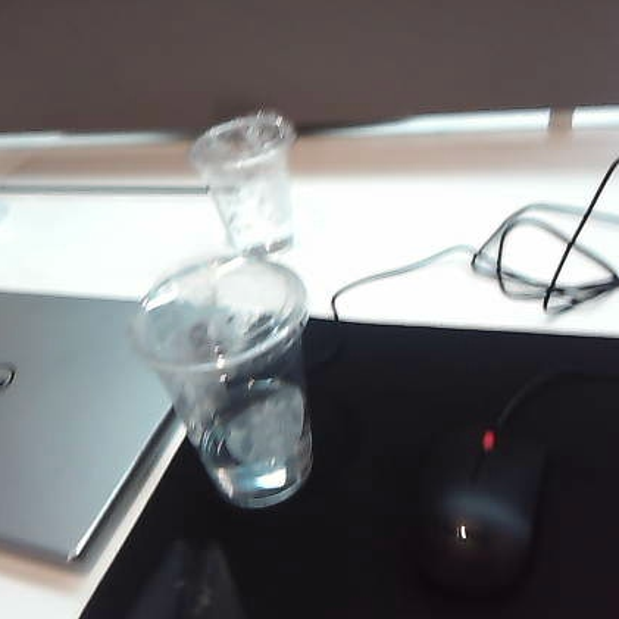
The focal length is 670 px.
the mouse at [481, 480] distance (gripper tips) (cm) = 28
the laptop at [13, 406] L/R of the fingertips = left
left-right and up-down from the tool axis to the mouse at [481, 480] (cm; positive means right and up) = (12, -17)
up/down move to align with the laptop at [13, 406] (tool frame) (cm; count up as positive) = -23
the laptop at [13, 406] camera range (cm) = 49
